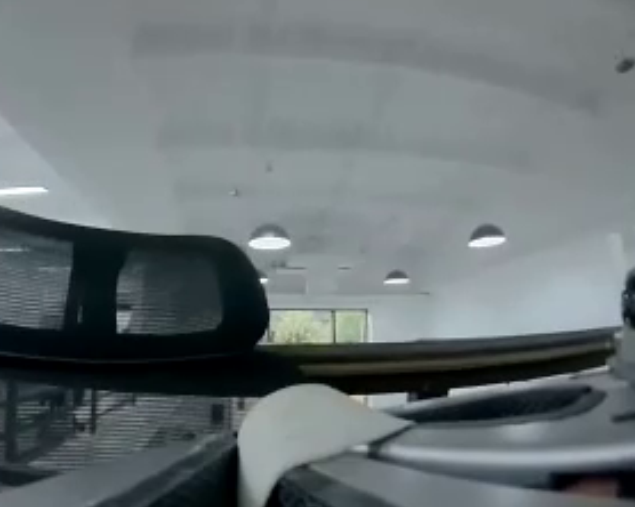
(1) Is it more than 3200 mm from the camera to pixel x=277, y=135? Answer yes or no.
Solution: yes
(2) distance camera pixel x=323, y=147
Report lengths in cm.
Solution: roughly 456.6 cm
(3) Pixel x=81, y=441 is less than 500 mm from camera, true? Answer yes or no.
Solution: yes
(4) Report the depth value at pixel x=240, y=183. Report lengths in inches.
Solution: roughly 202.2 in
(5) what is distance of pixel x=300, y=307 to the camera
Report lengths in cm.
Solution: roughly 693.6 cm
